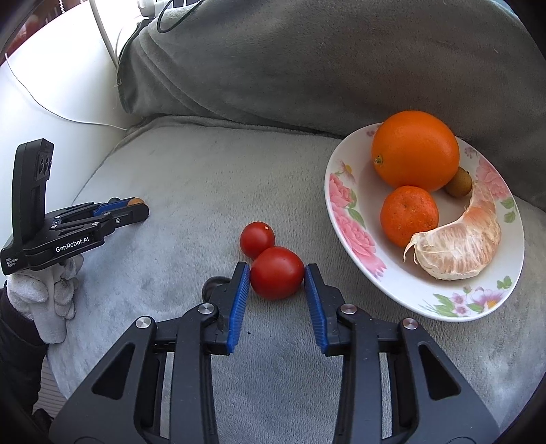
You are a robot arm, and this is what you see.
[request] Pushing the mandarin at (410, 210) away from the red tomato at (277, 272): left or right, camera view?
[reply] right
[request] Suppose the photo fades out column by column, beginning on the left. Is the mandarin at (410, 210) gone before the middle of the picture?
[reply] no
